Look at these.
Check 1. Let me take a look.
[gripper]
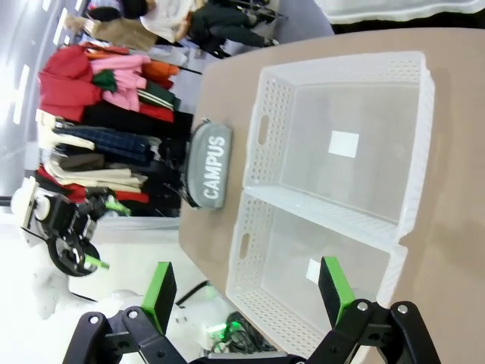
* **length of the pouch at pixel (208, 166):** 204 millimeters.
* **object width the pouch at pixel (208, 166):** 104 millimeters.
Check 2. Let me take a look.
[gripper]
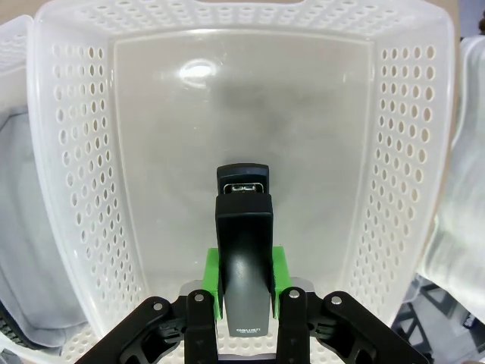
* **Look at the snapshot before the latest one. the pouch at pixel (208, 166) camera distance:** 650 millimeters.
